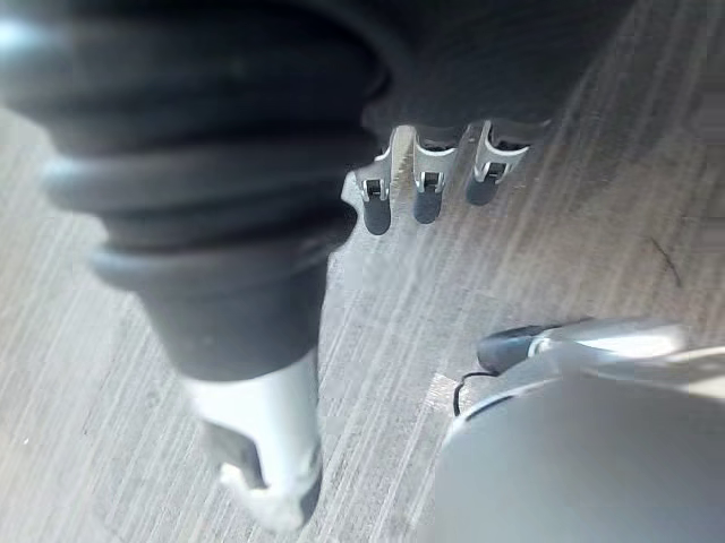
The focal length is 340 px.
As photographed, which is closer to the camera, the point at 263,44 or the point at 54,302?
the point at 263,44

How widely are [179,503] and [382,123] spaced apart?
0.717 metres

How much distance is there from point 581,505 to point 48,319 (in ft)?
2.886

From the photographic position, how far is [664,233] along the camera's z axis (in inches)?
18.54

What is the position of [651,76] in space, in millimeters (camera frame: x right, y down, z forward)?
(430, -301, 482)

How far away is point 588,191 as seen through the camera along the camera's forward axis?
49.1cm

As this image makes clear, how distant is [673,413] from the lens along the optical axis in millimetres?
130

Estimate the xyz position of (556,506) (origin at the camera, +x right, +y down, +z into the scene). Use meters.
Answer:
(0.070, 0.076, 0.117)

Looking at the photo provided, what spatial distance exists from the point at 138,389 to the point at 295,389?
26.93 inches

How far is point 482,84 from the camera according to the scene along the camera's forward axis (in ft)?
0.240

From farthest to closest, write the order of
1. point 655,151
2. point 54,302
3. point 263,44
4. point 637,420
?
point 54,302 → point 655,151 → point 637,420 → point 263,44

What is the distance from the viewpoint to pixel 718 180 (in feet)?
1.519

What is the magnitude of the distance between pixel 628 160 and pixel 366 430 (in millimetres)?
552

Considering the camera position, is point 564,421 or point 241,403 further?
point 564,421

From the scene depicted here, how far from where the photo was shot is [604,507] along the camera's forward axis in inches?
4.25

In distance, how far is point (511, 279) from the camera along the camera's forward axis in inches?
19.84

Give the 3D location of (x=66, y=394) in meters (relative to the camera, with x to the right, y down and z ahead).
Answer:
(-0.547, 0.209, 0.648)

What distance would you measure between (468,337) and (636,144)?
1.194ft

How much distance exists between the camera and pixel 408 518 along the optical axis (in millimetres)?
518

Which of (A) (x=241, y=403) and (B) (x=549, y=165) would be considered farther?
(B) (x=549, y=165)

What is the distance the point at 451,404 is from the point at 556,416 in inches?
15.23

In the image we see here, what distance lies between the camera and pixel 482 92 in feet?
0.249

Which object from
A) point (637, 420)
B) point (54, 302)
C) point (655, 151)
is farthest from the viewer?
point (54, 302)
